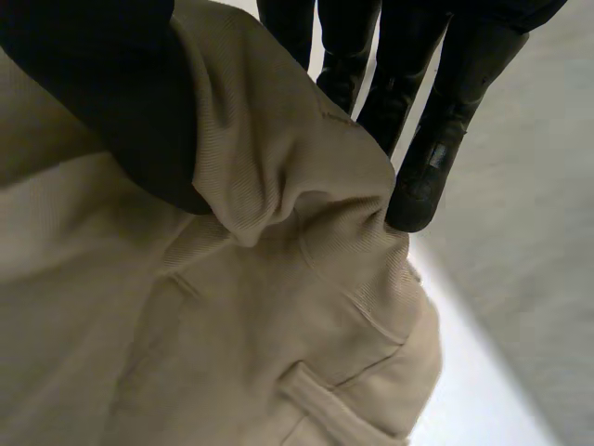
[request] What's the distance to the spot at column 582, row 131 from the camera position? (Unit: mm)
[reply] 552
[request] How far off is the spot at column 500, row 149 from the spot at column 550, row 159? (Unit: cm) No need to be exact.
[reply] 8
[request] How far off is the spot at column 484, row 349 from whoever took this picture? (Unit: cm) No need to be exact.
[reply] 57
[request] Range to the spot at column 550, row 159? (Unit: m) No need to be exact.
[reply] 0.58
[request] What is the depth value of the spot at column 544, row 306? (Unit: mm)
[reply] 551
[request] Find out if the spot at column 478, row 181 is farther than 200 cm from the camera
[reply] no
